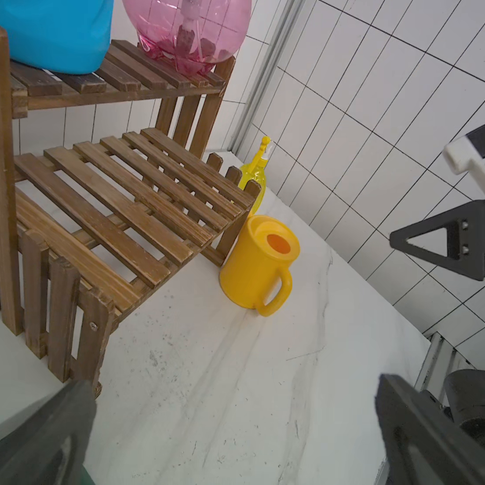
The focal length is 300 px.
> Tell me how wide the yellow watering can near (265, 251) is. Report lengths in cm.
9.6
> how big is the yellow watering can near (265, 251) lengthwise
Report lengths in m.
0.140
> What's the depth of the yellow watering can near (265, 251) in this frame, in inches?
16.9
